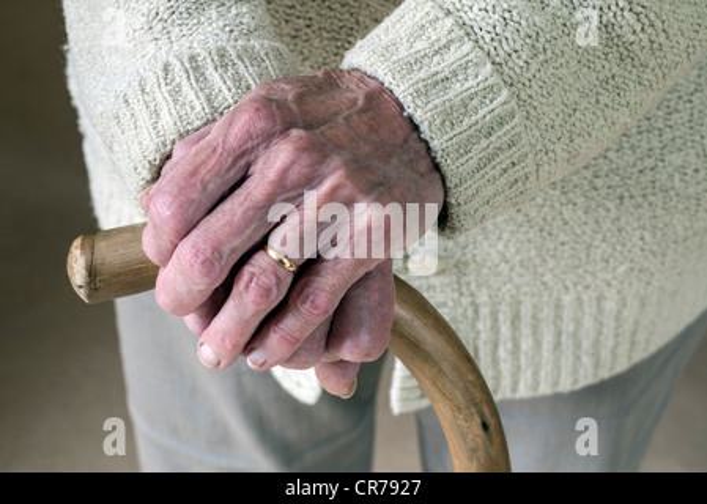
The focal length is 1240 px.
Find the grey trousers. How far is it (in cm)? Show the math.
Position in the image: (339, 426)
Edge pixels: (131, 402), (655, 421)
Span in pixels = √((655 − 131)² + (421 − 402)²) = 524 px
Physical span ≈ 37.7 cm
Distance = focal length × physical span / span in pixels = 1240 × 37.7 / 524 = 89.2 cm
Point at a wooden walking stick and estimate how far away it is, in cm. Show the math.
Position in the image: (408, 344)
Edge pixels: (74, 243), (493, 403)
Span in pixels = √((493 − 74)² + (403 − 243)²) = 449 px
Physical span ≈ 21.6 cm
Distance = focal length × physical span / span in pixels = 1240 × 21.6 / 449 = 59.7 cm
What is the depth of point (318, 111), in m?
0.561
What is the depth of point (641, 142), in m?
0.722
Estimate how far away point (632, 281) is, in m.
0.778
